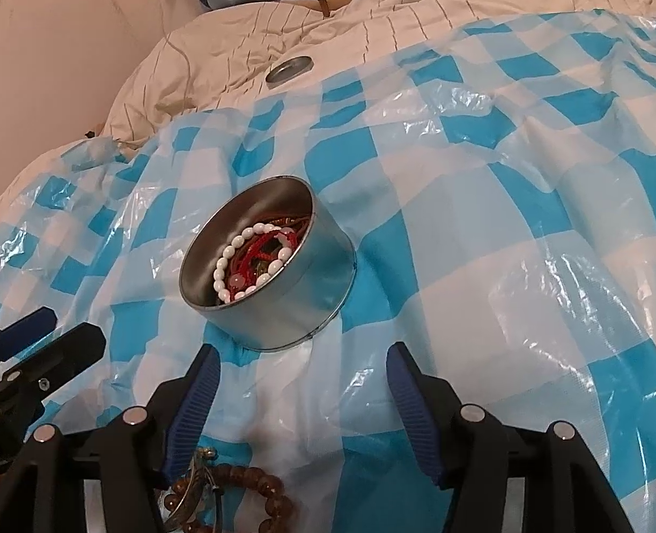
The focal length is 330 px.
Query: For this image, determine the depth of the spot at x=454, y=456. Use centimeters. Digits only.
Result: 7
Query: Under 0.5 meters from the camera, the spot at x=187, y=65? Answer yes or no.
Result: No.
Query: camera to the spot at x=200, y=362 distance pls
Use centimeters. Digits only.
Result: 10
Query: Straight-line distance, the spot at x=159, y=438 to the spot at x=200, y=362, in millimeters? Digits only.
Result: 36
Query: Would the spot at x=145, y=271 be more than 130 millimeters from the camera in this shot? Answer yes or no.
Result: Yes.
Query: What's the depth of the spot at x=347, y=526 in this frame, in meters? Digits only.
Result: 0.10
